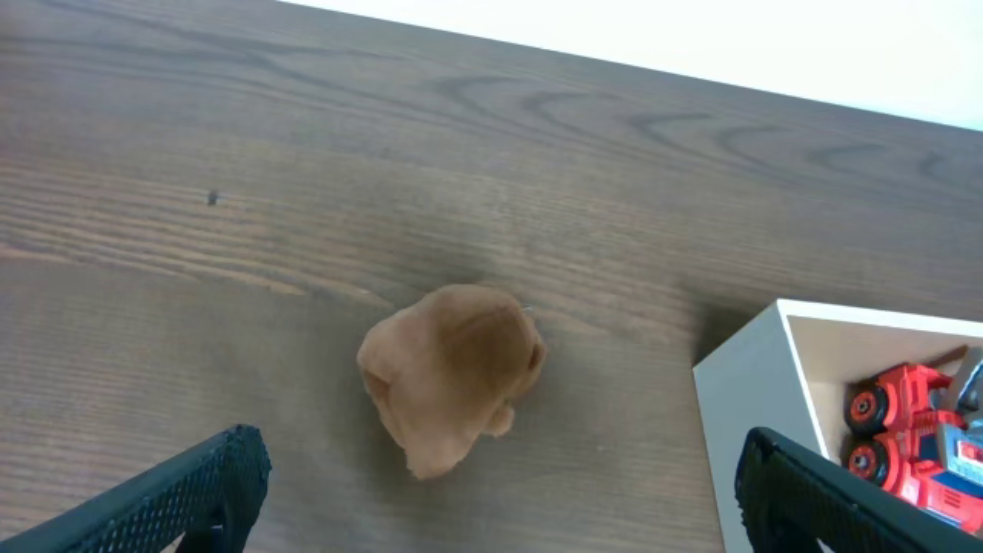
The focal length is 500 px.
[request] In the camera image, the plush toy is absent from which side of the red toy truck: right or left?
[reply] Right
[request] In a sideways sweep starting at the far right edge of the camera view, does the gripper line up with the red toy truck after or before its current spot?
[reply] Before
